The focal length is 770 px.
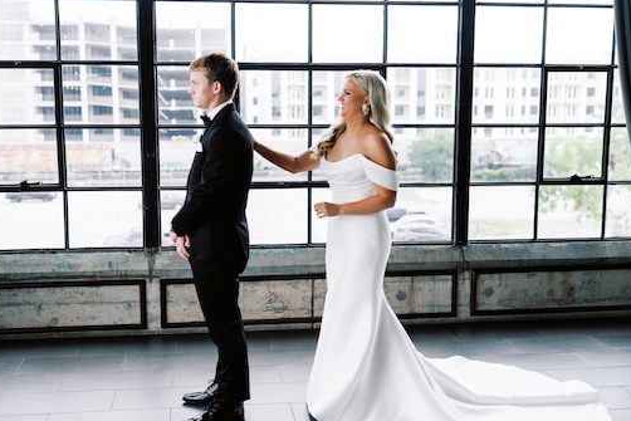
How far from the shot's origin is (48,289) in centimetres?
502

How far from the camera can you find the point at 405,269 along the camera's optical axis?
17.6ft

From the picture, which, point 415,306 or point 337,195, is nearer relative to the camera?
point 337,195

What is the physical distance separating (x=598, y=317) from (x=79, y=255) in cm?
370

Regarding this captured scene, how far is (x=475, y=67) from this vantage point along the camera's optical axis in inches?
213

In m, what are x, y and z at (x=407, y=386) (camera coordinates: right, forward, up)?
(0.43, 3.56, -0.82)

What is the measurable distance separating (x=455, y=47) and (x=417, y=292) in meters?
1.73

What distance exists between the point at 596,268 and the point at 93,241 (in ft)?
11.7

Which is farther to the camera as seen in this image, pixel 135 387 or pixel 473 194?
pixel 473 194

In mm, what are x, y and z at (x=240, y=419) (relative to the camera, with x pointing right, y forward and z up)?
(-361, 3683, -1006)

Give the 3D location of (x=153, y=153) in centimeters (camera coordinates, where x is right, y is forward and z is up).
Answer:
(-107, 509, 37)

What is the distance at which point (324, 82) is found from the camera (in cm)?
525

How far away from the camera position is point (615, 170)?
5.69 meters

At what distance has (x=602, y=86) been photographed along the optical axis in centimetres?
560

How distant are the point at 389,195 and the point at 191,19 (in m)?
2.18

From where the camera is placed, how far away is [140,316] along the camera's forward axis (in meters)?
5.12

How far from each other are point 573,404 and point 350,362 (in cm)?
119

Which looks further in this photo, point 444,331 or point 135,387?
point 444,331

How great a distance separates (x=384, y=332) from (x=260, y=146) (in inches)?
45.2

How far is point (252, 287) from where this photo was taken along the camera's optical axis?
17.1 ft

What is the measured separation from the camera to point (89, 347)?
192 inches
